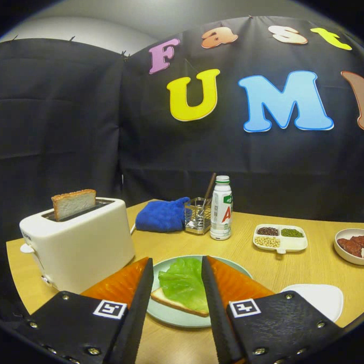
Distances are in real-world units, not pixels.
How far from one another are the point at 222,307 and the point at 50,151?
110.4 centimetres

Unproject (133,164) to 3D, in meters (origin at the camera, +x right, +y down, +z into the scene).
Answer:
(-0.316, -0.130, 1.107)

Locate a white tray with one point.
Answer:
(323, 299)

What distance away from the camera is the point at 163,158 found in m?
0.95

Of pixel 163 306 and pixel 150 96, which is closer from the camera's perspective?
pixel 163 306

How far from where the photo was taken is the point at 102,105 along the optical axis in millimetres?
1033

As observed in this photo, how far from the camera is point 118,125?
3.829 feet

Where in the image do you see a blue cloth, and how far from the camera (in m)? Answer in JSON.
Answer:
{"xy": [162, 214], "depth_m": 0.566}

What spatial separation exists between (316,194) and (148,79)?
1.17m

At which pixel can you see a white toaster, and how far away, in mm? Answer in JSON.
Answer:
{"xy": [81, 247], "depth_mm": 230}

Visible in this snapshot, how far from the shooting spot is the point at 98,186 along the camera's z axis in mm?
1096

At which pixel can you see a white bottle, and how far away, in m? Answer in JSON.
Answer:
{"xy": [221, 207], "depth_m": 0.467}

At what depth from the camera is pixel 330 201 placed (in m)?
0.48

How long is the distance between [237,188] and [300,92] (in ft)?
1.77

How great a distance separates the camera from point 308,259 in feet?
1.00

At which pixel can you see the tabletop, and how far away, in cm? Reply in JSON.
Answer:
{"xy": [304, 267], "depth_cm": 28.3}

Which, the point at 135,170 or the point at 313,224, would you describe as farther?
the point at 135,170

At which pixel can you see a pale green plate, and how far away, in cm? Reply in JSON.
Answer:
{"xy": [174, 315], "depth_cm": 18.2}

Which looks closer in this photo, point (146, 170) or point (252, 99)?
point (252, 99)

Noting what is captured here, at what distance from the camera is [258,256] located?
0.37 m

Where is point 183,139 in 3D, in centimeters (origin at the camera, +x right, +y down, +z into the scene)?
(0.6, -24.3, 85.5)

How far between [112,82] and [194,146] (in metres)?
0.92

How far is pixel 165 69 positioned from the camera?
2.833ft
